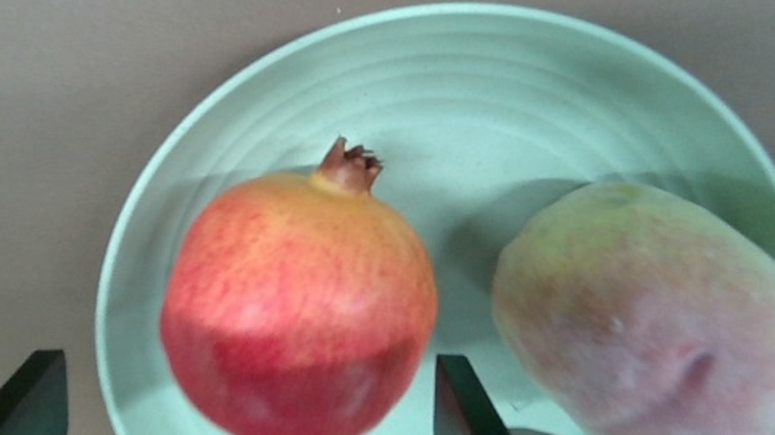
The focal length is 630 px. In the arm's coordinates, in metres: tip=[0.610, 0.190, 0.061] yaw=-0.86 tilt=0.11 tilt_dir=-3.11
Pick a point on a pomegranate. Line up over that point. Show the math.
Pomegranate: pixel (297, 308)
Spot straight below the gripper: (256, 368)
Error right in the picture: about 0.012 m
Error up in the picture: about 0.021 m
Picture right, in the arm's axes = (cos(yaw), sin(yaw)) = (cos(-0.86), sin(-0.86)) = (0.652, -0.758)
Picture up, in the arm's axes = (-sin(yaw), cos(yaw)) = (0.758, 0.652)
Move = error right * picture right + error up * picture up = 0.012 * (0.652, -0.758) + 0.021 * (0.758, 0.652) = (0.024, 0.005) m
New position = tip + move = (0.610, 0.190) + (0.024, 0.005) = (0.634, 0.195) m
Distance to move = sqrt(0.024^2 + 0.005^2) = 0.025 m
Lined up already (within 0.02 m)? 0.025 >= 0.02, so no
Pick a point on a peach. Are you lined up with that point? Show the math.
Peach: pixel (648, 321)
Spot straight below the gripper: (256, 368)
Error right in the picture: about 0.095 m
Error up in the picture: about 0.018 m
Picture right, in the arm's axes = (cos(yaw), sin(yaw)) = (cos(-0.86), sin(-0.86)) = (0.652, -0.758)
Picture up, in the arm's axes = (-sin(yaw), cos(yaw)) = (0.758, 0.652)
Move = error right * picture right + error up * picture up = 0.095 * (0.652, -0.758) + 0.018 * (0.758, 0.652) = (0.076, -0.060) m
New position = tip + move = (0.610, 0.190) + (0.076, -0.060) = (0.686, 0.130) m
Distance to move = sqrt(0.076^2 + (-0.060)^2) = 0.097 m
Lined up (within 0.02 m)? 0.097 >= 0.02, so no
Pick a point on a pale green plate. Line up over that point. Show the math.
Pale green plate: pixel (551, 66)
Spot straight below the gripper: (256, 368)
Error right in the picture: about 0.087 m
Error up in the picture: about 0.075 m
Picture right, in the arm's axes = (cos(yaw), sin(yaw)) = (cos(-0.86), sin(-0.86)) = (0.652, -0.758)
Picture up, in the arm's axes = (-sin(yaw), cos(yaw)) = (0.758, 0.652)
Move = error right * picture right + error up * picture up = 0.087 * (0.652, -0.758) + 0.075 * (0.758, 0.652) = (0.114, -0.017) m
New position = tip + move = (0.610, 0.190) + (0.114, -0.017) = (0.724, 0.173) m
Distance to move = sqrt(0.114^2 + (-0.017)^2) = 0.115 m
Lined up already (within 0.02 m)? 0.115 >= 0.02, so no
